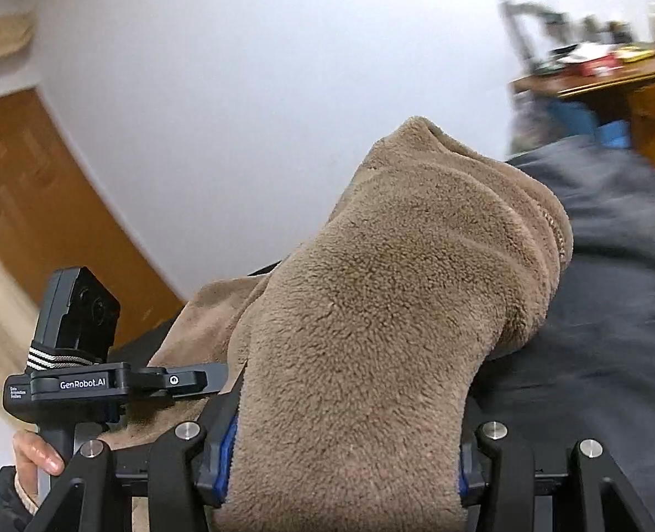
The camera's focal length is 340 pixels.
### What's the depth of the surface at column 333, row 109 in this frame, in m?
about 1.404 meters

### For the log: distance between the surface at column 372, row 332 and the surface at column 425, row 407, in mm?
about 23 millimeters

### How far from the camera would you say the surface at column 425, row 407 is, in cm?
about 7.4 centimeters

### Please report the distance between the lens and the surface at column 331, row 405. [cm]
about 7.7 centimeters

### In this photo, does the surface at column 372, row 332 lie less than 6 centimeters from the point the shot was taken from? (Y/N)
N

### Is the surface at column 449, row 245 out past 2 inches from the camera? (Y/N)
Y

